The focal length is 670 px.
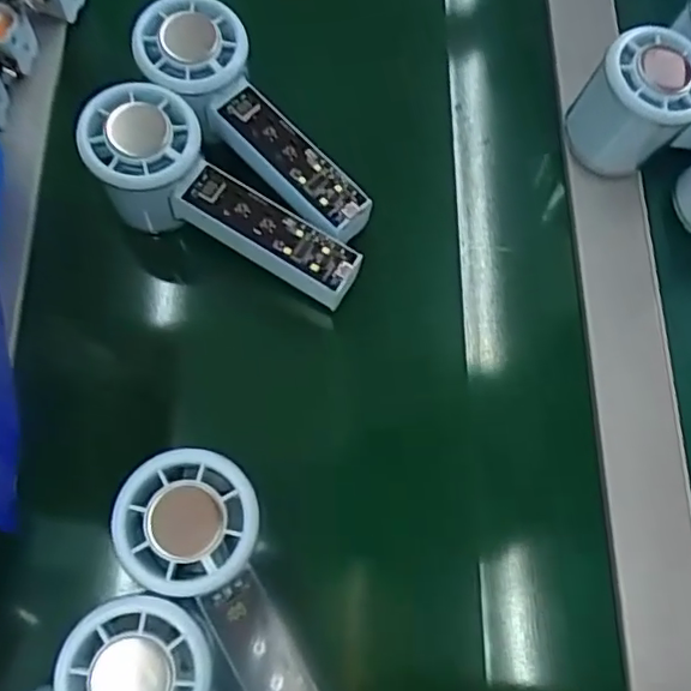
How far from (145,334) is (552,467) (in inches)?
16.49

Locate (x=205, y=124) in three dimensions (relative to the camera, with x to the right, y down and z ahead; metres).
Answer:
(-0.077, -0.122, 0.371)

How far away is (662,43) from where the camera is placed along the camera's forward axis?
13.61 inches

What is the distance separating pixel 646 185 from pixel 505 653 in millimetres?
496

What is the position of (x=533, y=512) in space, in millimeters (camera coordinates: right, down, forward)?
(193, 172, 682)

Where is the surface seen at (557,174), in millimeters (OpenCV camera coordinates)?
(148, -119, 464)

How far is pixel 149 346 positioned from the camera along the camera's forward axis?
0.629m

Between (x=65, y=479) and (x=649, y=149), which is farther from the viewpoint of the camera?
(x=65, y=479)

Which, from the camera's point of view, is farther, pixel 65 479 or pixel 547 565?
pixel 547 565

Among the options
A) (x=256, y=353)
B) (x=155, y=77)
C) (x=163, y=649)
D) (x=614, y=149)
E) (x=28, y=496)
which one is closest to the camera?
(x=163, y=649)

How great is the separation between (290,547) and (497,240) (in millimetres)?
436

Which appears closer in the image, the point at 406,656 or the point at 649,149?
the point at 649,149

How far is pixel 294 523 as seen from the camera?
693 millimetres

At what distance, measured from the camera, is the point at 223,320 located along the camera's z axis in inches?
25.73

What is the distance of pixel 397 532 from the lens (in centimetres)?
69.8

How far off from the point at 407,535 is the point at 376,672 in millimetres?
139

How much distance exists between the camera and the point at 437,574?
69.6cm

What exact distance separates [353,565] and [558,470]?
0.763ft

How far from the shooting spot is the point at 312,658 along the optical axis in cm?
67.5

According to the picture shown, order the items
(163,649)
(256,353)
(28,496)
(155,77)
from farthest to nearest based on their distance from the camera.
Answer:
(256,353)
(28,496)
(155,77)
(163,649)

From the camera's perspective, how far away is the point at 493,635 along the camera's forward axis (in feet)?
2.235

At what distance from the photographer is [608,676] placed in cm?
64.2

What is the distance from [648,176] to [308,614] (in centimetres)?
52.4
